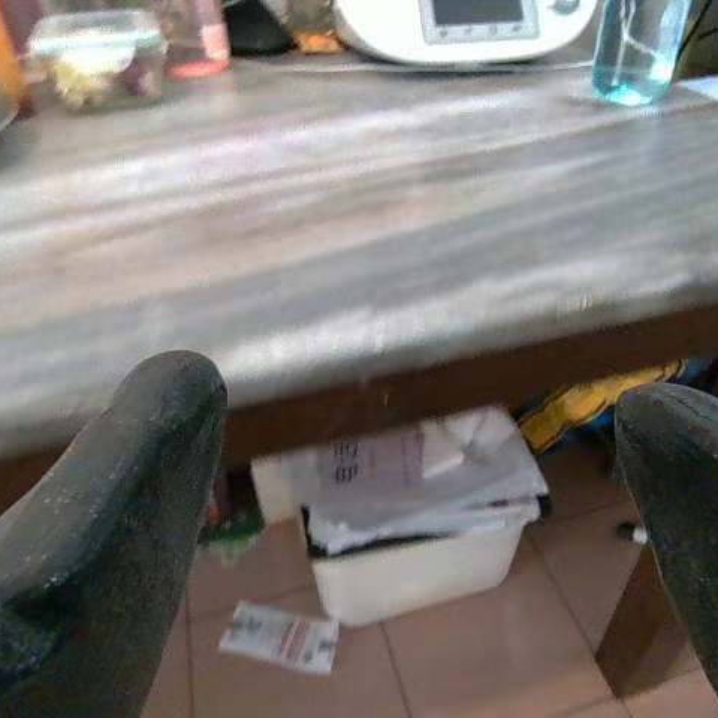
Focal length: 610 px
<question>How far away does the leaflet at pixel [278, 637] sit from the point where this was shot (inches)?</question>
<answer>33.4in or so.</answer>
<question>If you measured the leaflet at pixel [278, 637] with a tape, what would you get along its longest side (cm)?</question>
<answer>15.5cm or so.</answer>
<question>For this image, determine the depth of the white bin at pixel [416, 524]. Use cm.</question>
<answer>Looks like 73.2cm.</answer>
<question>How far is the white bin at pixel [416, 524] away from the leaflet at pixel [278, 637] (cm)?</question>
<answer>About 29.1cm apart.</answer>
